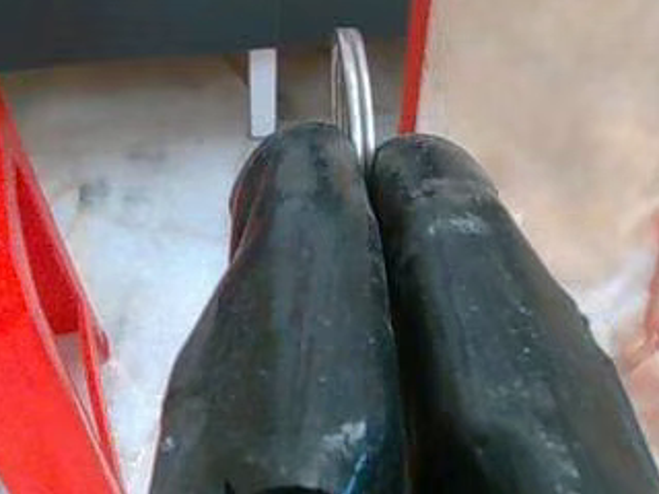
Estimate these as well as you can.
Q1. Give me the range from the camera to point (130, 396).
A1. 94.5 cm

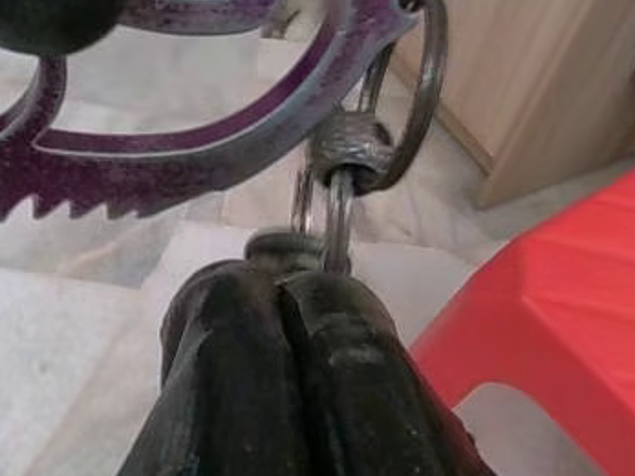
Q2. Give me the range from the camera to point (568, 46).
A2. 89.5 cm

